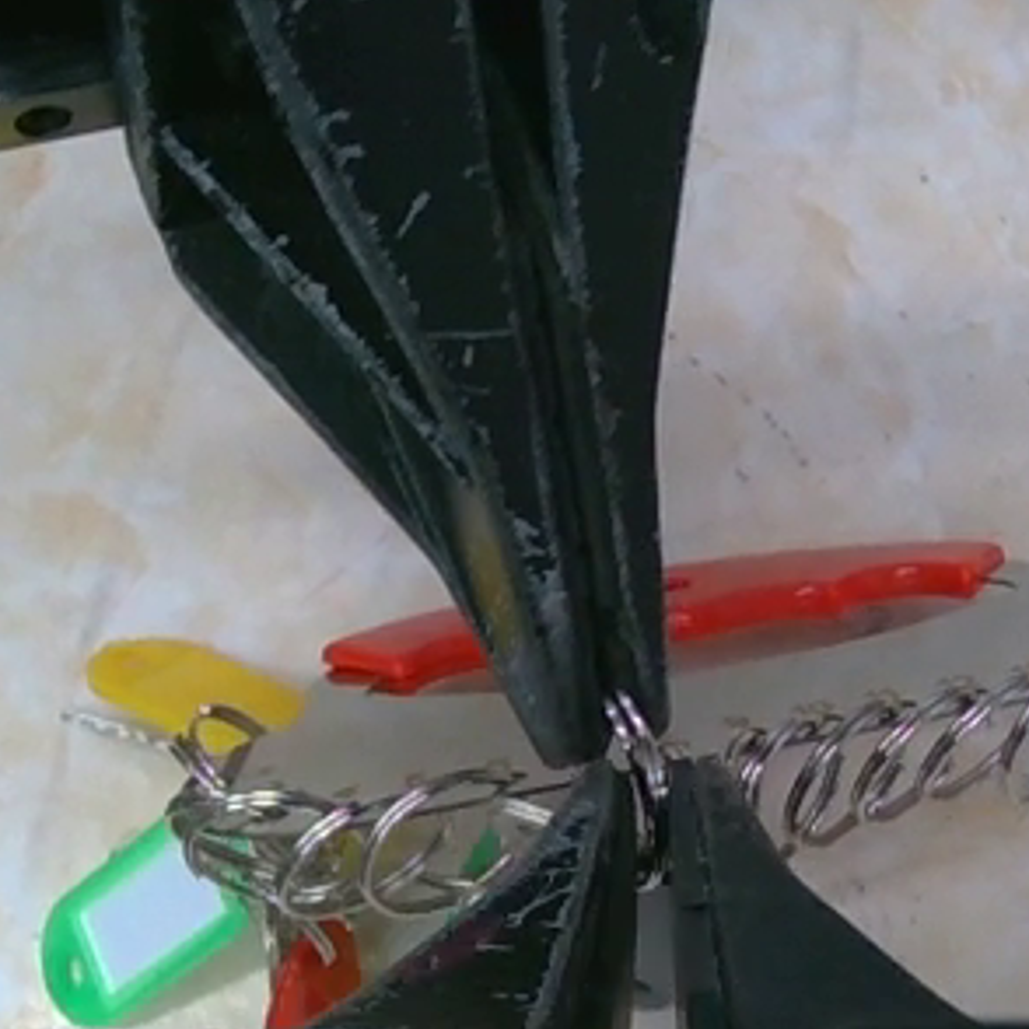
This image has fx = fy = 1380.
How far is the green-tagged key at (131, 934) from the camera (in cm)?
21.3
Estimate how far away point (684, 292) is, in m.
0.27
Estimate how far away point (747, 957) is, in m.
0.09
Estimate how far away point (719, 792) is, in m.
0.13
